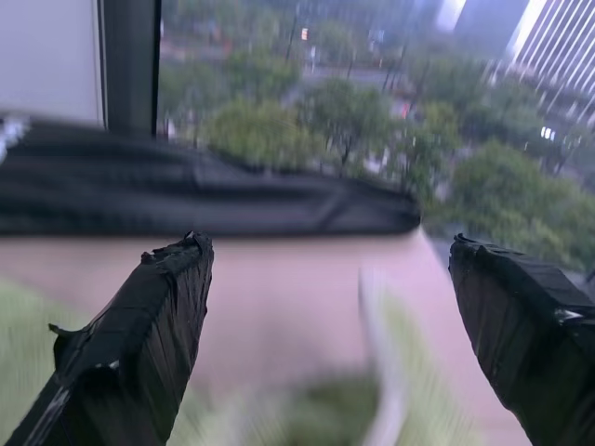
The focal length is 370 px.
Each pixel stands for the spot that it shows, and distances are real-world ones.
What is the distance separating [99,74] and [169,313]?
60.6 centimetres

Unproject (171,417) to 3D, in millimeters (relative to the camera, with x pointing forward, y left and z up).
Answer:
(73, 25, -39)

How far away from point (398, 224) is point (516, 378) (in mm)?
327

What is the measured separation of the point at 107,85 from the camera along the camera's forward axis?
1.951 ft

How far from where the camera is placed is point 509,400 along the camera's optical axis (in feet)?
0.238

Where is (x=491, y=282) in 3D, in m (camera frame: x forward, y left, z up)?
(0.078, -0.042, -0.013)

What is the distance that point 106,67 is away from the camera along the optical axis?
22.90 inches

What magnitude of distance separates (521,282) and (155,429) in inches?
2.89

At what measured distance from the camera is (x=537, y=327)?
6.4cm

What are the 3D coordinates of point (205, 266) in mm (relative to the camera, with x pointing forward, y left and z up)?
(97, 23, -12)

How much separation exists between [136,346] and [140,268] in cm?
2.0

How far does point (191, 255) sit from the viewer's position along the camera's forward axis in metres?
0.087

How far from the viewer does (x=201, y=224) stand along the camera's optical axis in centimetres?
31.8

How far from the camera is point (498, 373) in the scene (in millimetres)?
76

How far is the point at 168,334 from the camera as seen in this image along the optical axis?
6.8 cm

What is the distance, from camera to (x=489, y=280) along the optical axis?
0.260 feet
